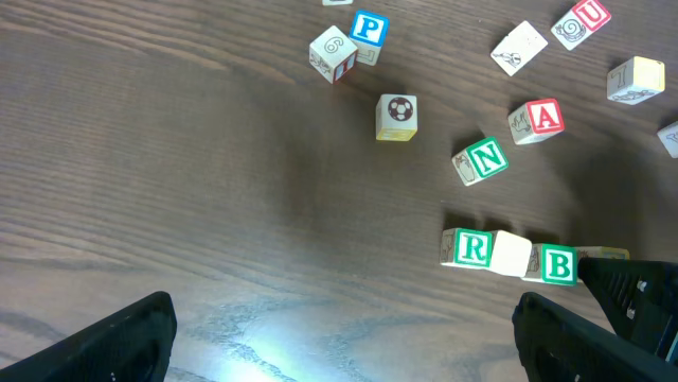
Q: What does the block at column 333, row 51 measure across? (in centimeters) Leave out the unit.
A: 3.7
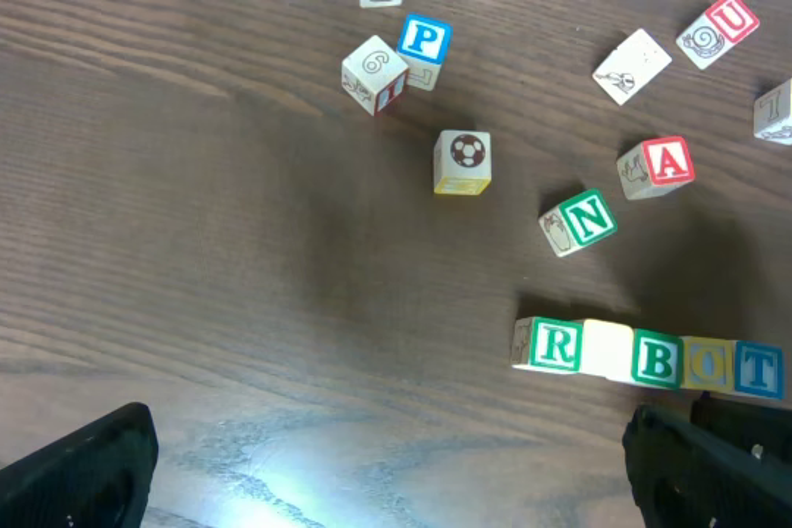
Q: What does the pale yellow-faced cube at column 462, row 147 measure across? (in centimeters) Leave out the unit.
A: 3.3
